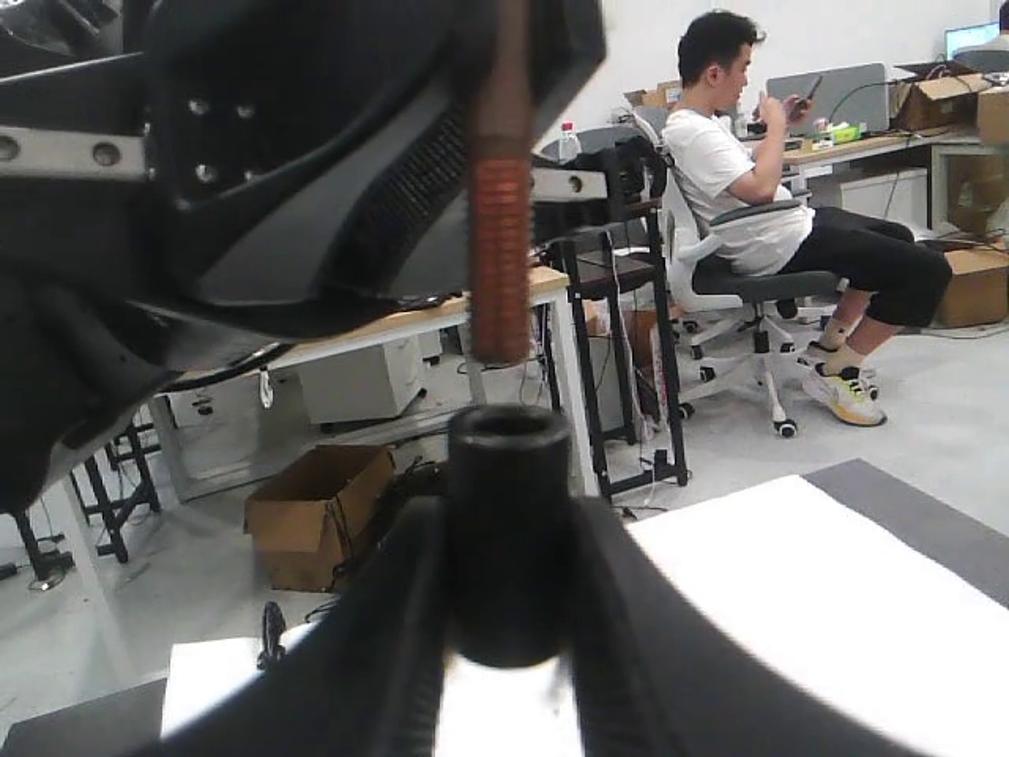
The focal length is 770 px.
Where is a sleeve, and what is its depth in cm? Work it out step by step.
Position in the image: (713, 161)
Opposite edges: (694, 135), (731, 184)
Size in the image = sqrt((731 - 694)**2 + (184 - 135)**2) = 61 px
True size ~ 18.0 cm
Depth = focal length * true size / size in the image = 770 * 18.0 / 61 = 227.2 cm
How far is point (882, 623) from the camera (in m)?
0.559
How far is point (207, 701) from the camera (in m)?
0.589
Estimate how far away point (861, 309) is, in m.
2.452
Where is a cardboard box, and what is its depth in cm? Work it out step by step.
Position in the image: (309, 516)
Opposite edges: (246, 518), (372, 518)
Size in the image = 372 - 246 = 126 px
True size ~ 30.7 cm
Depth = focal length * true size / size in the image = 770 * 30.7 / 126 = 187.6 cm
